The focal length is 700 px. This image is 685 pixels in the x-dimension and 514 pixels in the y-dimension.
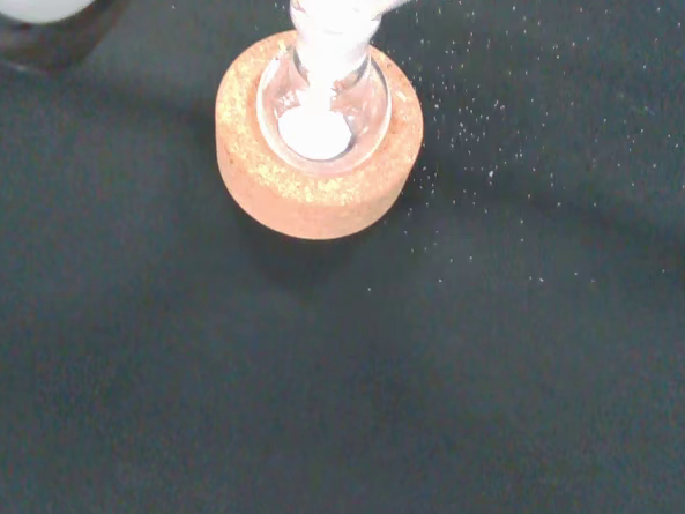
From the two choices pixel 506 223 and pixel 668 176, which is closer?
pixel 506 223

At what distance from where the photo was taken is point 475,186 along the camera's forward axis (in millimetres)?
299

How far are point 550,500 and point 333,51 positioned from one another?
173 millimetres

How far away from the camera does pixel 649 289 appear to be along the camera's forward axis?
29.4 cm

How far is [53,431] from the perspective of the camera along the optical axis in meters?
0.235

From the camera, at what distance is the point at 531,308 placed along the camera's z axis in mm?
282

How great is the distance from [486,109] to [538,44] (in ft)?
0.158

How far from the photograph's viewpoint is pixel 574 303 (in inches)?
11.25

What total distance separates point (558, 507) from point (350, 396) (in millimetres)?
83

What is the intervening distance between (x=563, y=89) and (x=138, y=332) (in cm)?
21.6

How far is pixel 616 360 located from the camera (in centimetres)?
27.9

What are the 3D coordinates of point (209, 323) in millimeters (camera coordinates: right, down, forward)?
(-49, 25, 258)

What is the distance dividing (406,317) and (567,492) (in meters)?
0.085

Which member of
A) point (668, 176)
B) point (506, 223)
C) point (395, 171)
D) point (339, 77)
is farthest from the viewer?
point (668, 176)

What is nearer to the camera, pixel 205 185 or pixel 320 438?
pixel 320 438

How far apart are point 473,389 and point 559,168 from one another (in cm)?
11.0

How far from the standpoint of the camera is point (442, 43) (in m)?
0.326

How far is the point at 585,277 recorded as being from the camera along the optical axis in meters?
0.291

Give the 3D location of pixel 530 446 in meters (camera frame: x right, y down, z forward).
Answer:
(0.069, 0.070, 0.260)

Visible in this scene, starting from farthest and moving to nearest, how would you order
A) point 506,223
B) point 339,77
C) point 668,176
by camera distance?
1. point 668,176
2. point 506,223
3. point 339,77

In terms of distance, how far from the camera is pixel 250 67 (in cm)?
26.5

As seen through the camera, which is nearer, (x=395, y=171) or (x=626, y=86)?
(x=395, y=171)

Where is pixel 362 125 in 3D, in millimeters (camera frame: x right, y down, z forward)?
(7, -48, 259)
